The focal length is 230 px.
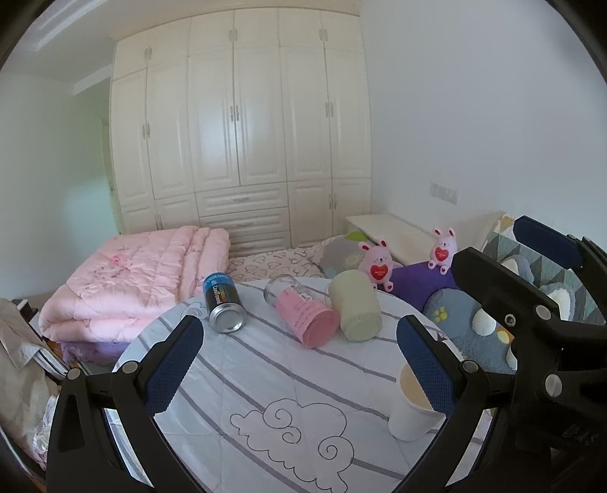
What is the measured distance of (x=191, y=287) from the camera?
89.5 cm

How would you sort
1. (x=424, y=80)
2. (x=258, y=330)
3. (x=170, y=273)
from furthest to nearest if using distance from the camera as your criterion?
(x=424, y=80) > (x=170, y=273) > (x=258, y=330)

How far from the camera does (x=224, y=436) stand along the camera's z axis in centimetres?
19.0

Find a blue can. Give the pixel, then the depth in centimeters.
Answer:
(224, 307), 33.9 centimeters

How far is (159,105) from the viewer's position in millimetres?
1416

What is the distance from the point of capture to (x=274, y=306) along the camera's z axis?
369 millimetres

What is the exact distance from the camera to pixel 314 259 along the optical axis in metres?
1.446

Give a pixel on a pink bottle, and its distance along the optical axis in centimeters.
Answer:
(304, 315), 31.5 centimeters

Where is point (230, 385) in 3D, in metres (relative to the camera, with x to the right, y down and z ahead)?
(-0.090, 0.180, 0.263)

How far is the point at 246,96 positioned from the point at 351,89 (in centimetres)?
90.1

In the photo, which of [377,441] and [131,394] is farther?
[377,441]

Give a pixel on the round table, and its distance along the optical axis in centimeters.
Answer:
(266, 379), 27.3 centimeters

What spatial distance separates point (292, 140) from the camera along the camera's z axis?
177.1 centimetres

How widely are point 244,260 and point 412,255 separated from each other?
1057 millimetres

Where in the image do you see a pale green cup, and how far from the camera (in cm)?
(357, 307), 32.1 cm

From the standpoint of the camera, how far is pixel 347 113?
174.0 centimetres

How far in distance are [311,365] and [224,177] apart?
1783mm

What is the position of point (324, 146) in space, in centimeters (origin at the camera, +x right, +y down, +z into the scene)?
(21.9, -86.3, 183.5)

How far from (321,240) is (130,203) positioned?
1.803 metres

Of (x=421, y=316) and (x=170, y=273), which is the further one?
(x=170, y=273)

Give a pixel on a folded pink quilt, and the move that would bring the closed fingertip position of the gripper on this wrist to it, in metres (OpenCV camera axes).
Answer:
(133, 284), offset (-0.678, 0.112, 0.651)

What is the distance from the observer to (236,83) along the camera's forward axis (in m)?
1.492
